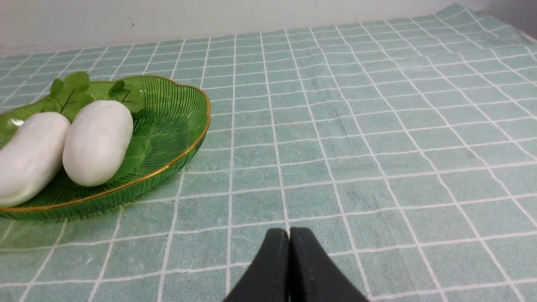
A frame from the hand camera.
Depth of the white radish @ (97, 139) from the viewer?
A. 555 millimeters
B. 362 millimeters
B. 362 millimeters

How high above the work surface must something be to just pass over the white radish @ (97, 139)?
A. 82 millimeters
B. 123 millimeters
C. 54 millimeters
C. 54 millimeters

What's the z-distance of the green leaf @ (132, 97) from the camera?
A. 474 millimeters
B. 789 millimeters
A. 474 millimeters

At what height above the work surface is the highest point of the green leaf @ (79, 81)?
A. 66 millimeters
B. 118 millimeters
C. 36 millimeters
A. 66 millimeters

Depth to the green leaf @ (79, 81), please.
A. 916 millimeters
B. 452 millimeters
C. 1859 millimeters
B. 452 millimeters

